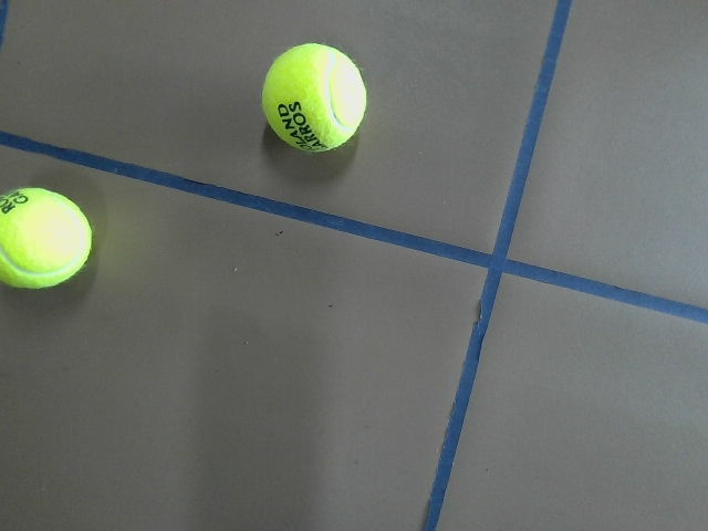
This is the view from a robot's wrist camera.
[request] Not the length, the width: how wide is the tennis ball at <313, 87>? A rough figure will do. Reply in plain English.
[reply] Around 7 centimetres across.
